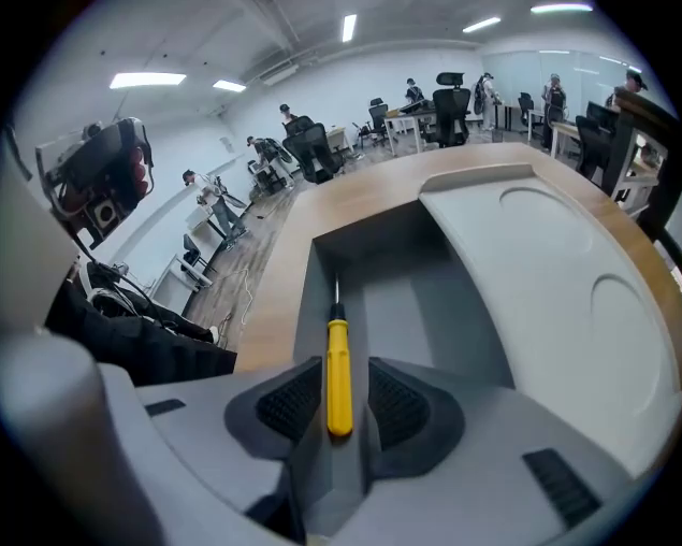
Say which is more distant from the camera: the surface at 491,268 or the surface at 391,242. the surface at 391,242
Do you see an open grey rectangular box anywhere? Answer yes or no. yes
